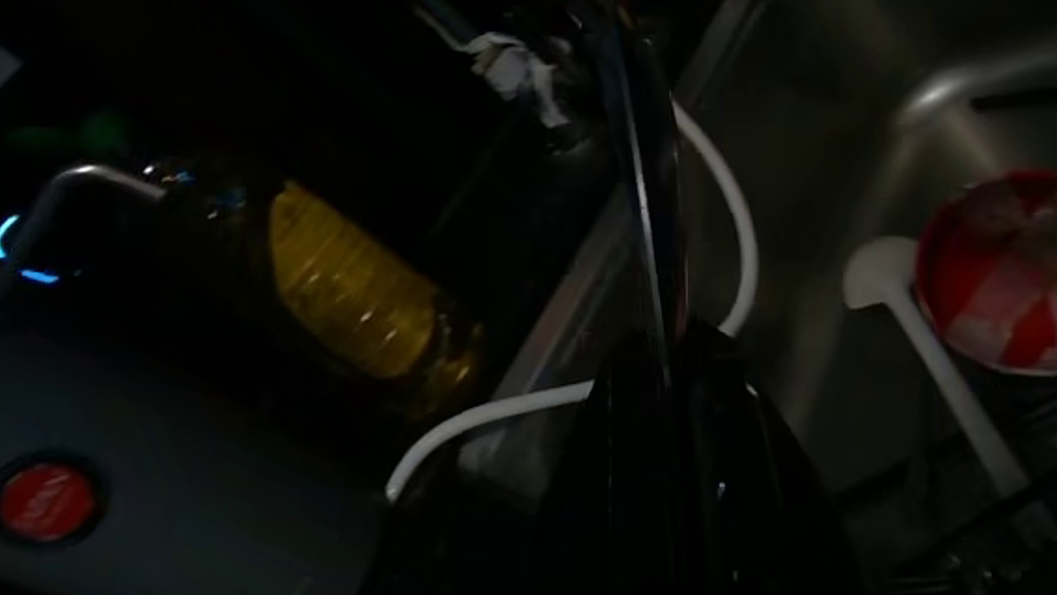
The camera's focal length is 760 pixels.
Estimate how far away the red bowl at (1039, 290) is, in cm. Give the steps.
Real size ≈ 11.7 cm
Edges: (1039, 172), (1039, 373)
Apparent size = 373 - 172 = 201 px
Depth = focal length × real size / apparent size = 760 × 11.7 / 201 = 44.2 cm
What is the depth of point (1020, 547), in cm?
36.2
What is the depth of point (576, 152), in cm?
55.9
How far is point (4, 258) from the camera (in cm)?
31.4
